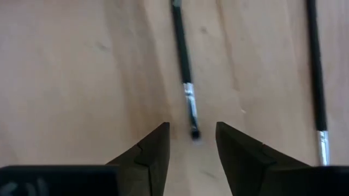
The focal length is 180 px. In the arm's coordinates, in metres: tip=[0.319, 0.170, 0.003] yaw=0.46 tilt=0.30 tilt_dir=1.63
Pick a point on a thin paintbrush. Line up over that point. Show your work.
Thin paintbrush: pixel (184, 71)
Spot straight below the gripper: (191, 127)
Offset right in the image ≈ -0.005 m
Offset up in the image ≈ 0.035 m
Image right, in the arm's axes = (cos(yaw), sin(yaw)) = (cos(0.46), sin(0.46)) = (0.896, 0.444)
Image up, in the arm's axes = (-sin(yaw), cos(yaw)) = (-0.444, 0.896)
Move = offset right · image right + offset up · image up = -0.005 · (0.896, 0.444) + 0.035 · (-0.444, 0.896) = (-0.020, 0.029) m
Target = tip + move = (0.319, 0.170) + (-0.020, 0.029) = (0.299, 0.199) m
Distance to move = √((-0.020)² + 0.029²) = 0.035 m
Already lined up (within 0.02 m)? 0.035 ≥ 0.02, so no
